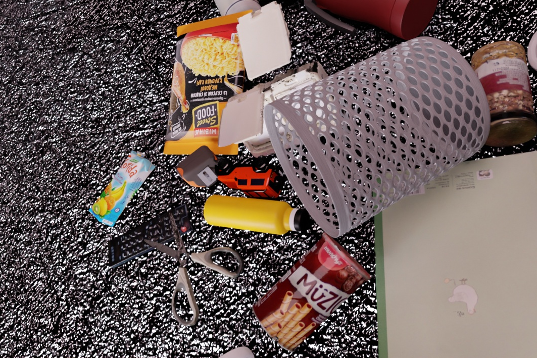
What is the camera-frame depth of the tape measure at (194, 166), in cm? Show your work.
Opposite edges: (183, 179), (215, 155)
Real size across the line of sight ≈ 5.9 cm
Size in the image = √((215 - 183)² + (179 - 155)²) = 40 px
Focal length ≈ 460 px
Depth = focal length · real size / size in the image = 460 · 5.9 / 40 = 67.8 cm
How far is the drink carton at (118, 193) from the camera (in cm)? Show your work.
Opposite edges: (144, 154), (97, 219)
Real size across the line of sight ≈ 13.2 cm
Size in the image = √((144 - 97)² + (219 - 154)²) = 80 px
Depth = focal length · real size / size in the image = 460 · 13.2 / 80 = 75.9 cm
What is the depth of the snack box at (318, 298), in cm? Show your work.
Opposite edges: (267, 334), (349, 254)
Real size across the line of sight ≈ 12.9 cm
Size in the image = √((349 - 267)² + (334 - 254)²) = 115 px
Depth = focal length · real size / size in the image = 460 · 12.9 / 115 = 51.6 cm
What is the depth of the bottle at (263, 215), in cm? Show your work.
Opposite edges: (204, 207), (311, 222)
Real size across the line of sight ≈ 14.4 cm
Size in the image = √((311 - 204)² + (222 - 207)²) = 108 px
Depth = focal length · real size / size in the image = 460 · 14.4 / 108 = 61.3 cm
